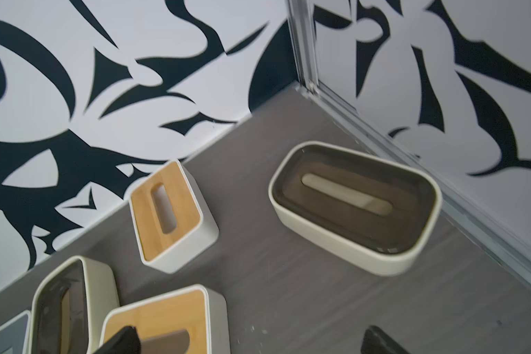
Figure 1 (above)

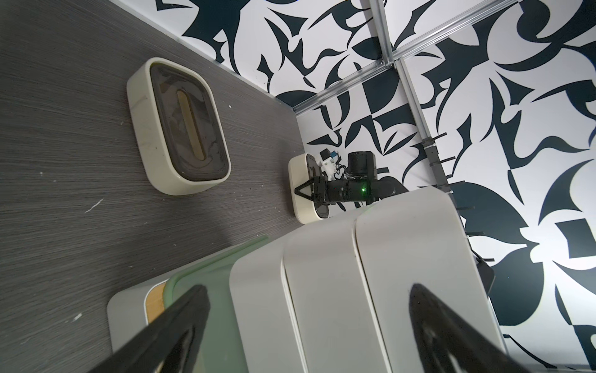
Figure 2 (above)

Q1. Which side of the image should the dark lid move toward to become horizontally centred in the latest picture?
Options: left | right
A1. right

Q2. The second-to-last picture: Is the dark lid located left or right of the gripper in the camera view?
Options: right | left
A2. right

